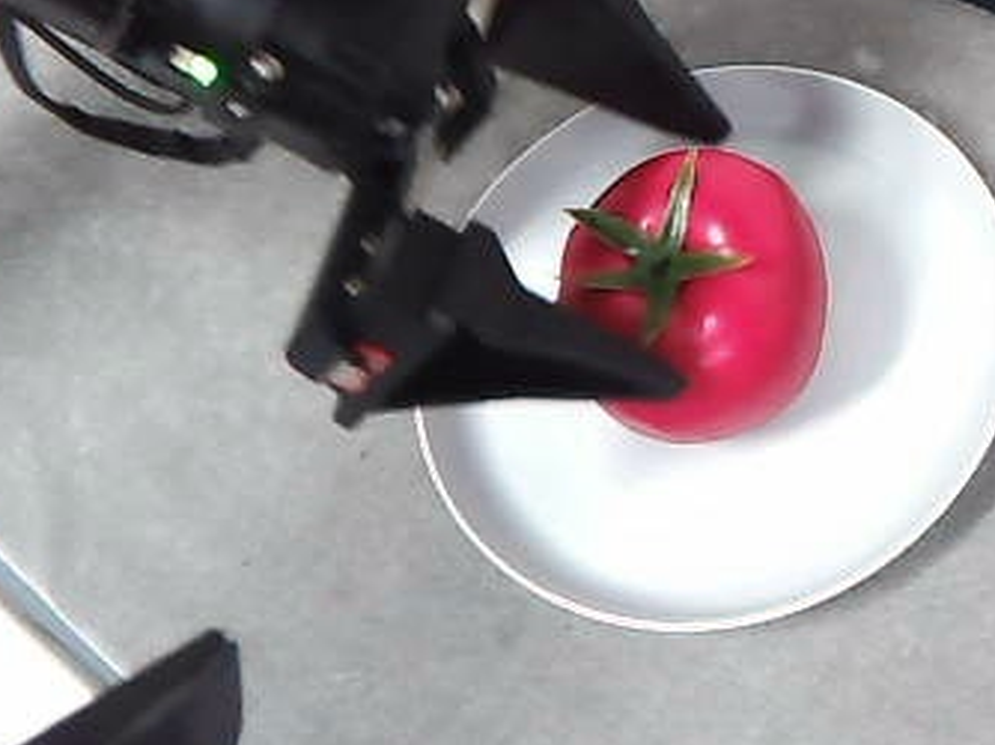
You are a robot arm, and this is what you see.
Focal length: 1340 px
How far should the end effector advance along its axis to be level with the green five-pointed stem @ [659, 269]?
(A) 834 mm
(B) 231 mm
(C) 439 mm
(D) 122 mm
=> B
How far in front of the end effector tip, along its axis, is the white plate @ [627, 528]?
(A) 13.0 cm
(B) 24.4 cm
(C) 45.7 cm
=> B
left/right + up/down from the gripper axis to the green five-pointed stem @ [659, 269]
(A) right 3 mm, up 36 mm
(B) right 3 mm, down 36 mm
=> B
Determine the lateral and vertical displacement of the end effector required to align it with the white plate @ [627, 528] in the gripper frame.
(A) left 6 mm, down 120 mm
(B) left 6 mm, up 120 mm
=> A
